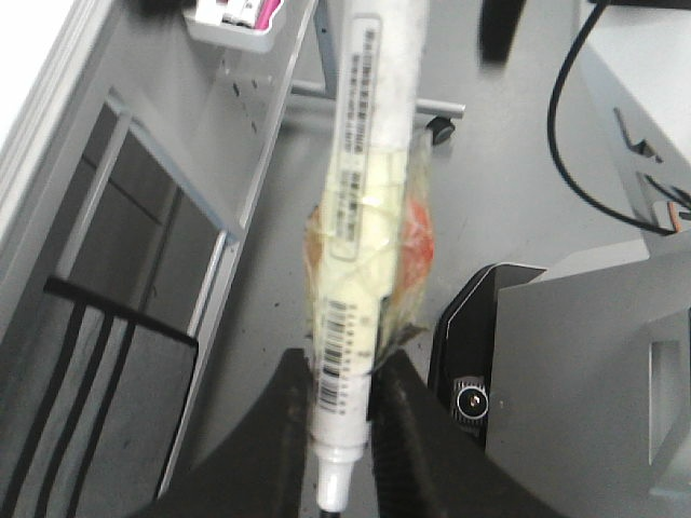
Question: Which is nearer in depth, pixel <35, 160> or pixel <510, 350>?
Answer: pixel <35, 160>

Question: distance pixel <28, 471> and pixel <293, 414>
(in cm) A rough figure will do. Just the number.
Answer: 38

Question: Distance from camera: which is greater, pixel <41, 406> or pixel <323, 32>?
Answer: pixel <323, 32>

